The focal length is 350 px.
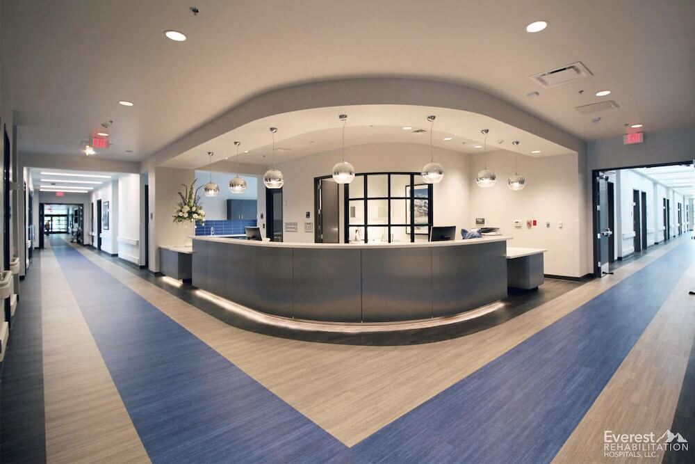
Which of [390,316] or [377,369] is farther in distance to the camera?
[390,316]

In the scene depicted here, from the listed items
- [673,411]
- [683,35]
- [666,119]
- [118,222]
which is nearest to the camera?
[673,411]

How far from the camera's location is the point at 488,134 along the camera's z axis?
5895 mm

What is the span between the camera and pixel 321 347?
3826 millimetres

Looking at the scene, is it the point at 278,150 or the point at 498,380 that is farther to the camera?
the point at 278,150

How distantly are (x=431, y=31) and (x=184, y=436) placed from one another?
3.88m

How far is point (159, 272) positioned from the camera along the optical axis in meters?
8.88

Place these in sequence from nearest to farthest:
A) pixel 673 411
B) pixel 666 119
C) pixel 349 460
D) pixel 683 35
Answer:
pixel 349 460 < pixel 673 411 < pixel 683 35 < pixel 666 119

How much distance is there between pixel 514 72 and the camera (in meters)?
4.25

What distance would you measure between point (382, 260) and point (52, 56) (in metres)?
4.33

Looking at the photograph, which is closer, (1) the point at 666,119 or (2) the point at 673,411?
(2) the point at 673,411

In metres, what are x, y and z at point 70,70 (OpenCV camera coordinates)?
(-3.27, -1.90, 4.08)

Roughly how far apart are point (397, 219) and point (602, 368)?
18.3ft

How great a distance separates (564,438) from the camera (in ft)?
7.29

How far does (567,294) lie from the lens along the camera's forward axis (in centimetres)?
638

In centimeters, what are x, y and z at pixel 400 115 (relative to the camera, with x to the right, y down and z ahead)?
(75, -165, 489)

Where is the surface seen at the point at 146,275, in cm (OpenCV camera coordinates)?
(-523, 112, 900)

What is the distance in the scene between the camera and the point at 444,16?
3.05 m

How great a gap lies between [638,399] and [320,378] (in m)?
2.55

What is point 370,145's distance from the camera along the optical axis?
839 centimetres

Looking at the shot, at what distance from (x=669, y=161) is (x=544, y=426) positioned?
7.42 meters

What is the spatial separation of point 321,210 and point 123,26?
6542 mm

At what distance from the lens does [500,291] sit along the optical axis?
552 cm
